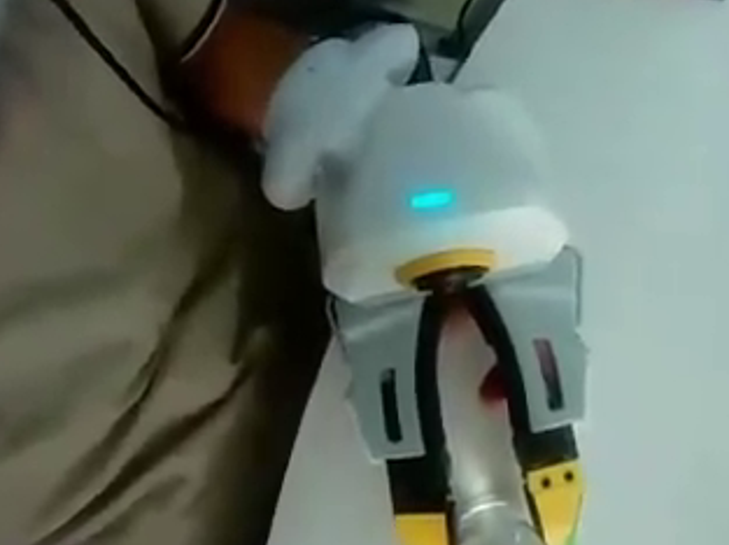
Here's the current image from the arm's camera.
**Question:** Let me know the depth of the bottle at column 504, row 532. Use centimetres. No need to be exact. Answer in JSON.
**Answer:** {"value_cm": 16}

**Question:** Say the depth of the surface at column 236, row 180. Use centimetres. No need to be exact. Answer in JSON.
**Answer:** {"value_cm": 33}

**Question:** Which is the far one, the surface at column 422, row 406 or the surface at column 238, row 87? Answer in JSON.
**Answer:** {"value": "surface at column 238, row 87"}

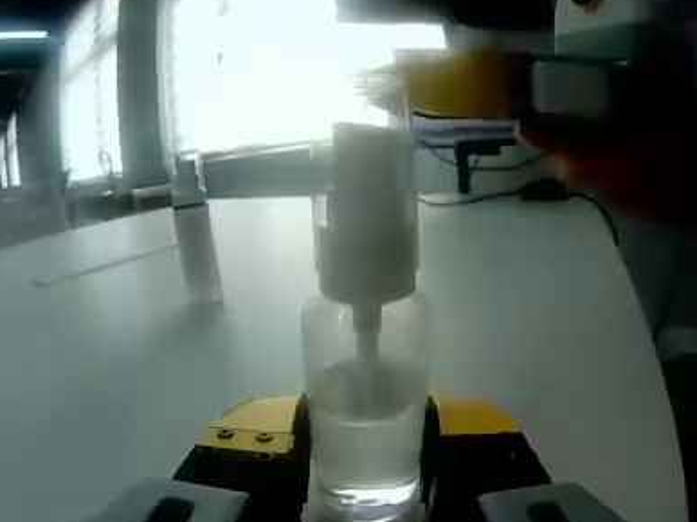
**Question:** Let me know the depth of the surface at column 53, row 45. Use centimetres. No need to be exact. Answer in JSON.
**Answer:** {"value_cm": 267}

**Question:** Say the depth of the pump bottle at column 364, row 355. Use centimetres. No need to be exact. Answer in JSON.
**Answer:** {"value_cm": 8}

**Question:** Which is the far one, the surface at column 213, row 258 or the surface at column 63, row 51? Answer in JSON.
**Answer:** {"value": "surface at column 63, row 51"}

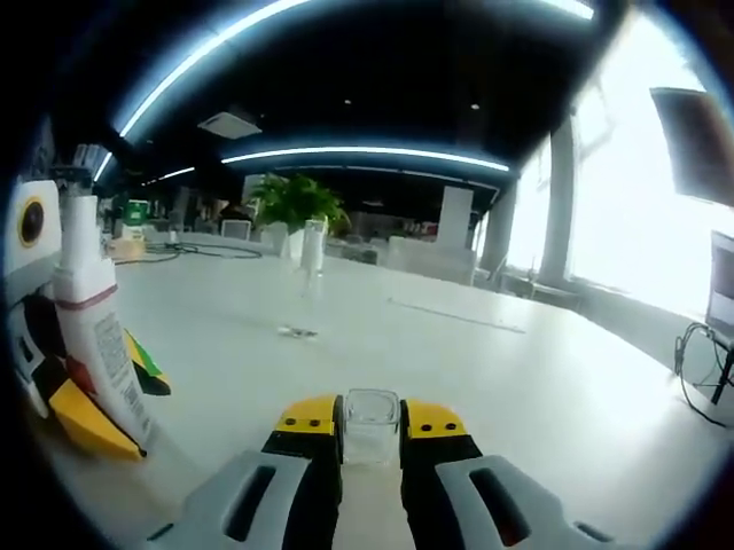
**Question:** Let me know the depth of the surface at column 418, row 369. Use centimetres. No need to be exact. Answer in JSON.
**Answer:** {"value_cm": 22}

**Question:** Say the depth of the surface at column 259, row 279. Use centimetres. No need to be exact. Answer in JSON.
**Answer:** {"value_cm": 47}

**Question:** Which is the far one, the surface at column 471, row 228 or the surface at column 295, row 440? Answer in JSON.
**Answer:** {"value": "surface at column 471, row 228"}

